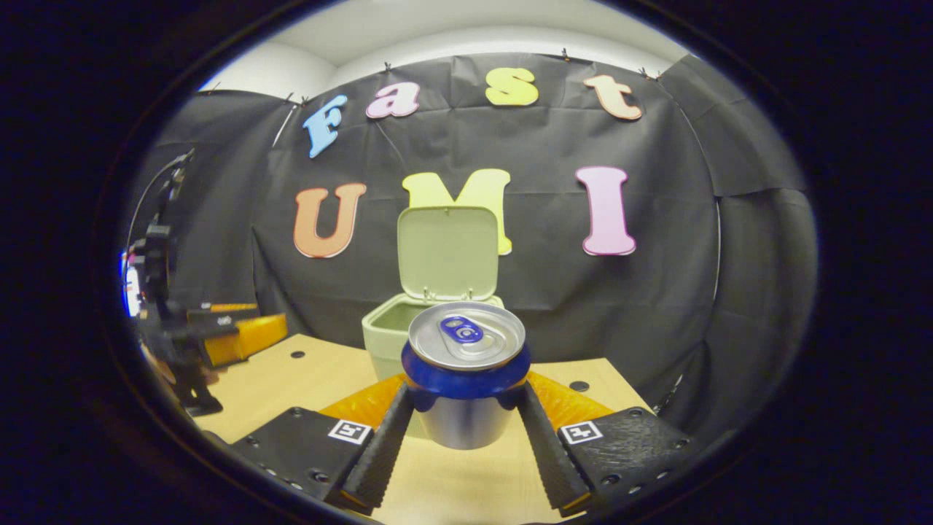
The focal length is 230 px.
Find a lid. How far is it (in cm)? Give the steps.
Position in the image: (448, 234)
Opposite edges: (399, 253), (497, 253)
Size in the image = 497 - 399 = 98 px
Physical size ≈ 18.7 cm
Depth = focal length × physical size / size in the image = 230 × 18.7 / 98 = 43.9 cm
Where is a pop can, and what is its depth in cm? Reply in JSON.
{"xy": [464, 352], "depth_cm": 9.4}
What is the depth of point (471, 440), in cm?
10.3
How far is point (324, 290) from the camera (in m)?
0.694
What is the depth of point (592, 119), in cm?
52.2
